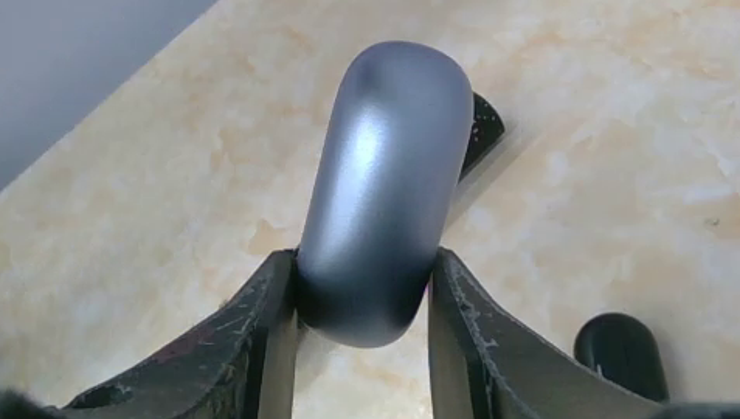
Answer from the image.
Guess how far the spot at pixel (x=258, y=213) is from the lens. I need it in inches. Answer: 20.3 inches
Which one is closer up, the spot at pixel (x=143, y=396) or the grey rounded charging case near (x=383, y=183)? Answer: The spot at pixel (x=143, y=396)
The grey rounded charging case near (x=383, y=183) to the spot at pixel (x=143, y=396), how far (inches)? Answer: 2.3 inches
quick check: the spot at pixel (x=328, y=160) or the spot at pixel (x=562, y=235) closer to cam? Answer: The spot at pixel (x=328, y=160)
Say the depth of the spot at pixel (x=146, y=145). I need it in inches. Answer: 24.8 inches
